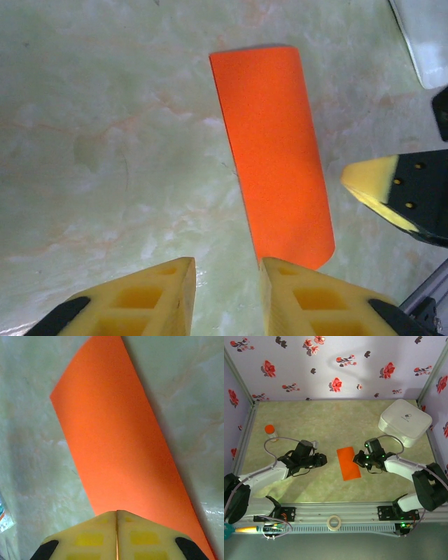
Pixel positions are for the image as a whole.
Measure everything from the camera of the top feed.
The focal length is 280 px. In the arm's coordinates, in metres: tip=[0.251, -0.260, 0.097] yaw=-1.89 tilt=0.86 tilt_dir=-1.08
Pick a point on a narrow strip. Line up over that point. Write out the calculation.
Narrow strip: pixel (277, 154)
Going straight down, the gripper lands at: (138, 226)
Error right in the picture ≈ 0.116 m
Error up in the picture ≈ 0.051 m
Picture right, in the arm's axes = (cos(yaw), sin(yaw)) = (cos(-1.89), sin(-1.89)) = (-0.314, -0.949)
Picture up, in the arm's axes = (-sin(yaw), cos(yaw)) = (0.949, -0.314)
Move = error right × picture right + error up × picture up = 0.116 × (-0.314, -0.949) + 0.051 × (0.949, -0.314) = (0.012, -0.126) m
New position = tip + move = (0.251, -0.260) + (0.012, -0.126) = (0.263, -0.386) m
Length of the move = √(0.012² + (-0.126)²) = 0.127 m
Lined up before the move (within 0.02 m)? 0.127 ≥ 0.02, so no
